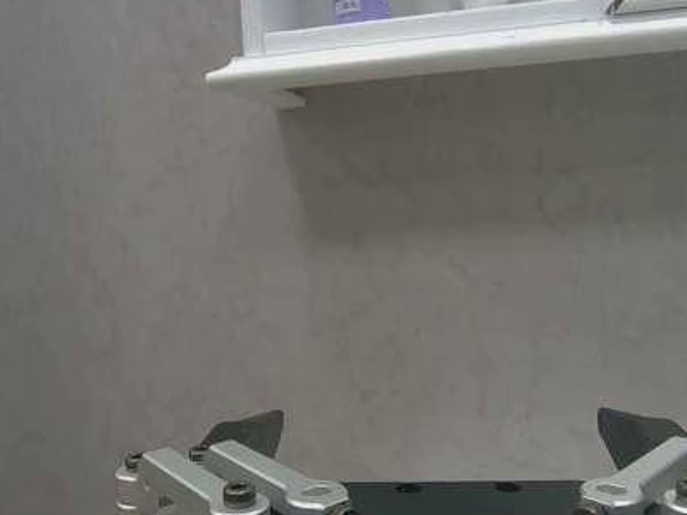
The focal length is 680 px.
Let me know the depth of point (97, 38).
67.0 centimeters.

How far is point (155, 50) from where the picture was taken?
65.3 centimeters.

Can you measure point (266, 295) to point (155, 50)?
25.1 centimeters.

Tell me the distance from the viewpoint to point (129, 316).
68.8 centimeters.

